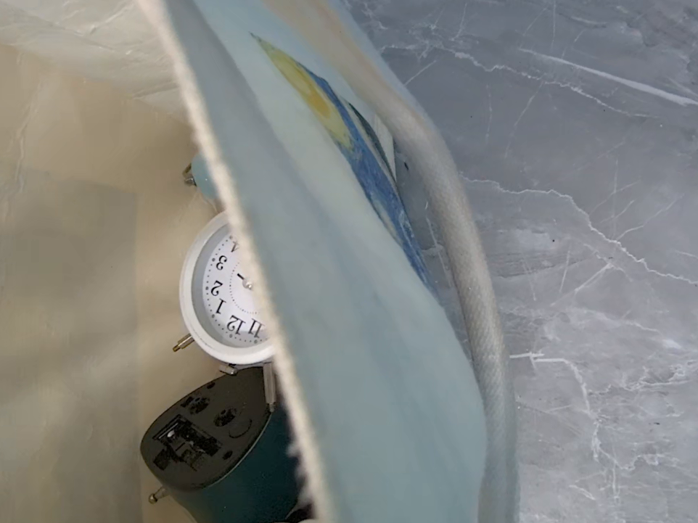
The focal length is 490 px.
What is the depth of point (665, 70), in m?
0.347
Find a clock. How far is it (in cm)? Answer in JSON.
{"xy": [223, 318], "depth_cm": 28.4}
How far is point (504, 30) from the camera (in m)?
0.376
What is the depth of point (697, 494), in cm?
29.8
